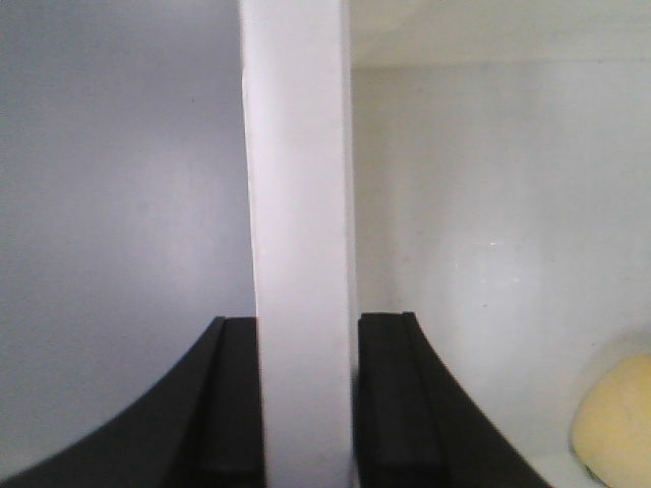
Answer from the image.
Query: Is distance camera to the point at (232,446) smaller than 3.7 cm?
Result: no
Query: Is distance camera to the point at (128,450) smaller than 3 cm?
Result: no
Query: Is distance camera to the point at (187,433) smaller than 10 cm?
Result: yes
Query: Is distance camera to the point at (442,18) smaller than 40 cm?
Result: yes
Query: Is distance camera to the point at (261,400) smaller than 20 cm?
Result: yes
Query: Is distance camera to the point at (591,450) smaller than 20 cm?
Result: no
